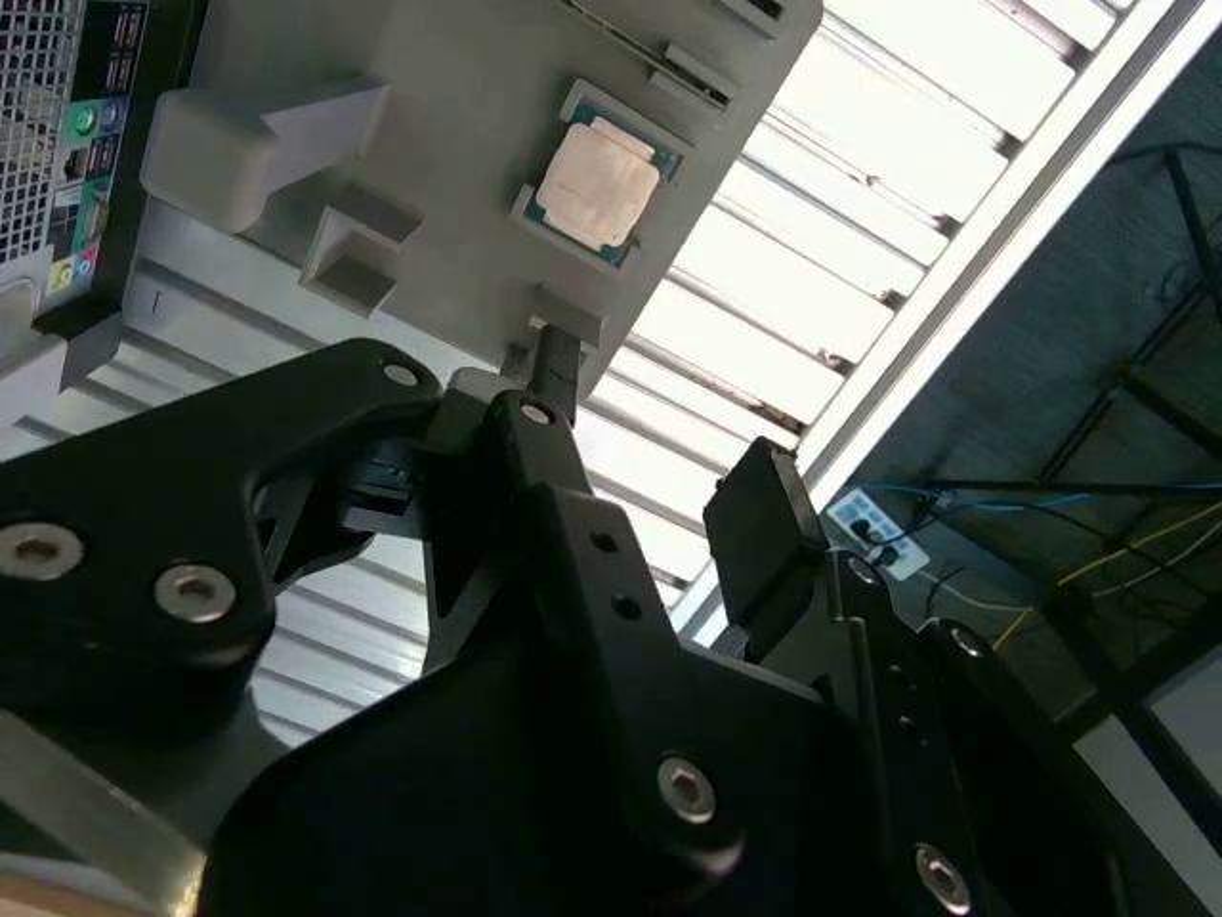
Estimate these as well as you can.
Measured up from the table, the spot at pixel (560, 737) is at 30.5 centimetres.
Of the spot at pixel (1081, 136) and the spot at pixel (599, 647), the spot at pixel (1081, 136) is lower.
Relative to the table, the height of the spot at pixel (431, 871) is 32.0 centimetres.
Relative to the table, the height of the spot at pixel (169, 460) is 28.9 centimetres.
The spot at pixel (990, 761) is 28.8 centimetres above the table.
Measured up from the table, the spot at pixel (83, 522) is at 30.1 centimetres.
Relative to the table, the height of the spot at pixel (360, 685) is 0.0 centimetres.
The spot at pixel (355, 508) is 26.3 centimetres above the table.
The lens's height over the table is 35.2 centimetres.
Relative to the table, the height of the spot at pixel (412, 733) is 30.8 centimetres.
